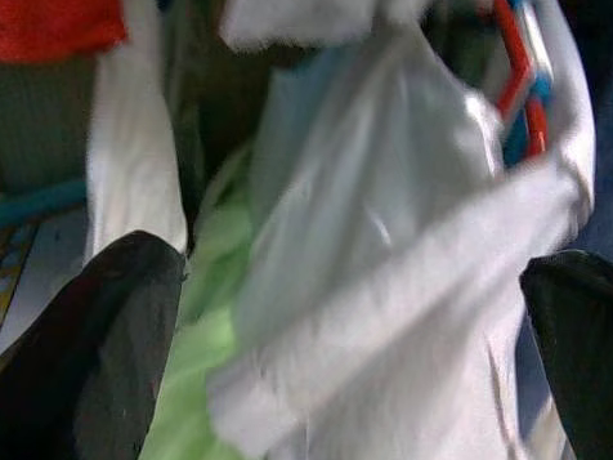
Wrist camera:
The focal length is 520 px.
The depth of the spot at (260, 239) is 40.4 centimetres.
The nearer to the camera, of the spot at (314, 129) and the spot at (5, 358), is the spot at (5, 358).
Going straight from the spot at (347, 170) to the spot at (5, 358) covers 28.1 centimetres.
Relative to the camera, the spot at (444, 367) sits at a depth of 21.1 centimetres.
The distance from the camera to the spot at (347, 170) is 33.0 centimetres.
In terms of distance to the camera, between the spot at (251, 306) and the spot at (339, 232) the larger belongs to the spot at (251, 306).
